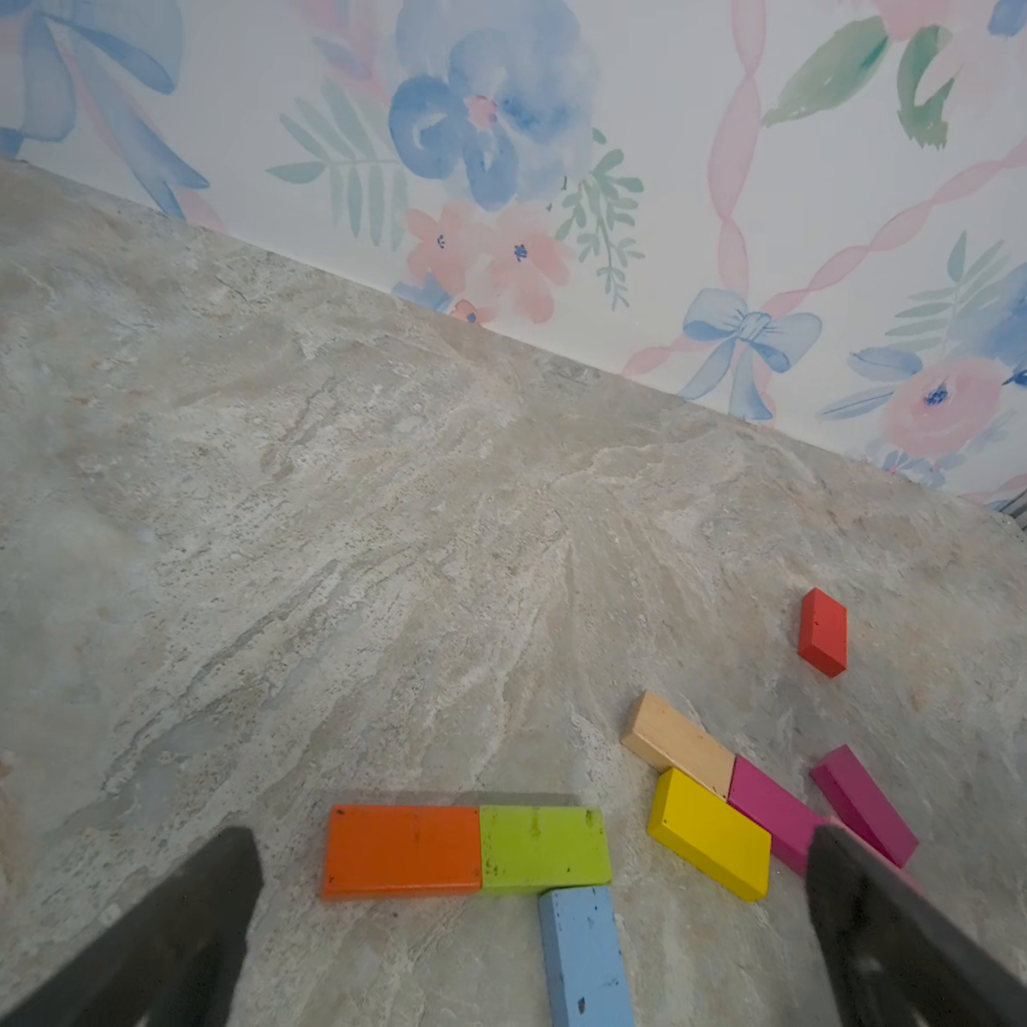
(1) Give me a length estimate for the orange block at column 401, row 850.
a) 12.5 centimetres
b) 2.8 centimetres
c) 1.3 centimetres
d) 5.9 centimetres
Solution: d)
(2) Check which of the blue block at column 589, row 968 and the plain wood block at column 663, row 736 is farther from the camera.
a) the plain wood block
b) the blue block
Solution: a)
